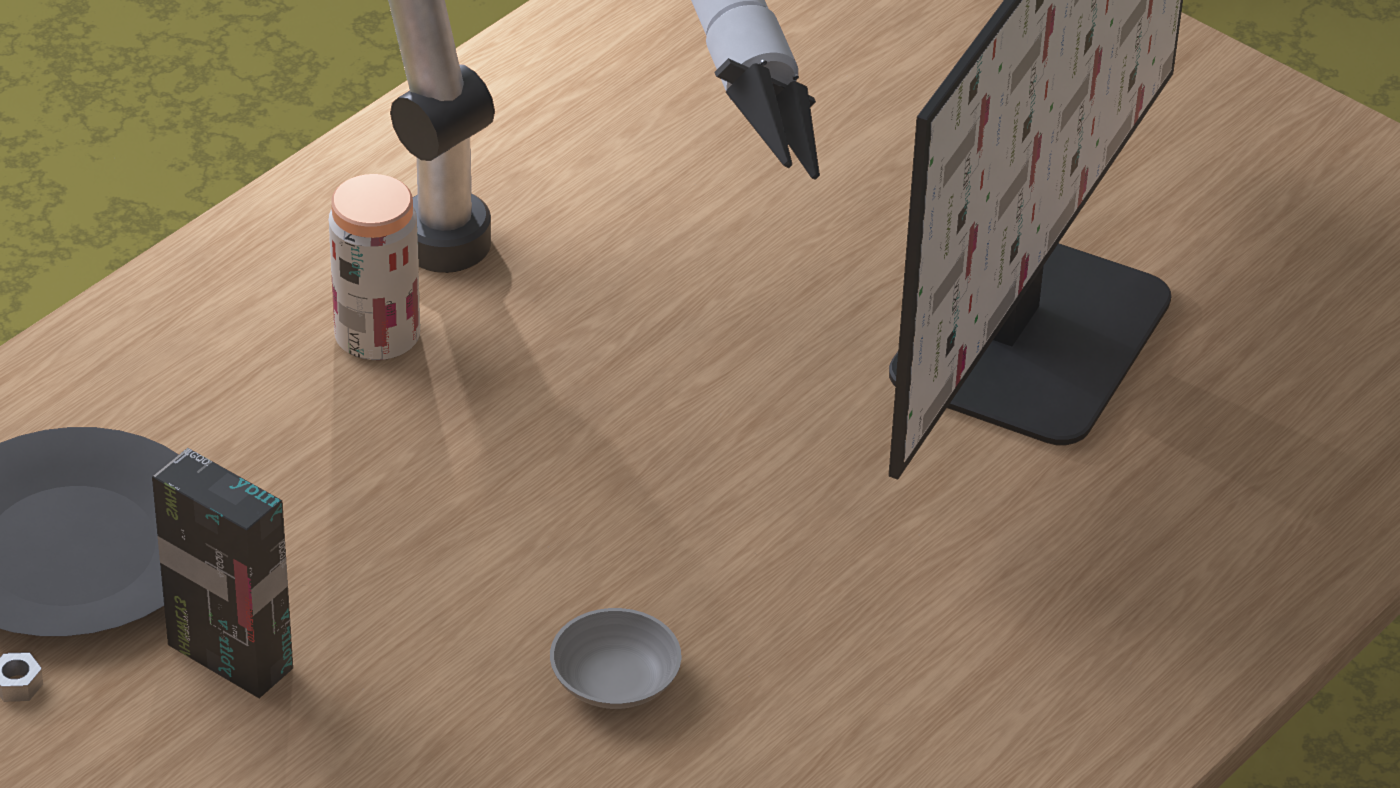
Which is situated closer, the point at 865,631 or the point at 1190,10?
the point at 865,631

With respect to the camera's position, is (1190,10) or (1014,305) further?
(1190,10)

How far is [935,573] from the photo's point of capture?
3.01 metres

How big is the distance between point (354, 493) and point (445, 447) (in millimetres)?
86

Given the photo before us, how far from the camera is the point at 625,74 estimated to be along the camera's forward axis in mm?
3445

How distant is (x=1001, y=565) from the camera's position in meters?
3.01

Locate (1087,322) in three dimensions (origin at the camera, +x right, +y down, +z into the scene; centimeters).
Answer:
(31.2, -5.8, 320.6)

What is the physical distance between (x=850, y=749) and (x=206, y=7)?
2032 millimetres

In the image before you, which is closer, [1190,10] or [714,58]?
[714,58]

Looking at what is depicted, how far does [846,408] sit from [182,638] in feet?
1.86

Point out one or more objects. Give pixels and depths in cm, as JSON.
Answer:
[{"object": "box", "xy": [223, 572], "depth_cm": 282.7}, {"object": "jar", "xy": [374, 267], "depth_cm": 309.2}]

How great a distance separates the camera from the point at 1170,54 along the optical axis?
10.833ft

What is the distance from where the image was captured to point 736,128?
3.39 meters

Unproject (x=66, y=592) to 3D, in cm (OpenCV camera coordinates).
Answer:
(-47.1, 14.8, 296.3)

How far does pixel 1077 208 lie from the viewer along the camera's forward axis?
10.464ft

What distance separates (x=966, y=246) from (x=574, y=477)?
37.0 centimetres

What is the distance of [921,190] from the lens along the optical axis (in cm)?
277.7

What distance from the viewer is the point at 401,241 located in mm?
3087
